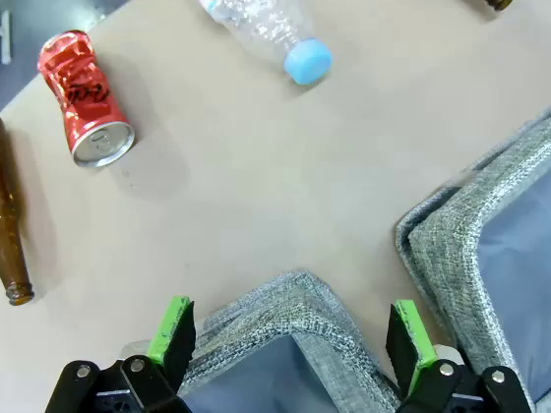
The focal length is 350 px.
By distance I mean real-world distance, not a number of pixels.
Measured point to point, the spot at pixel (x=102, y=398) and the spot at pixel (x=214, y=293) are 0.164 m apart.
The estimated distance from the spot at pixel (x=375, y=209) to the spot at pixel (x=117, y=387) is 0.200 m.
The spot at pixel (x=200, y=401) appears at a camera distance of 0.205 m.
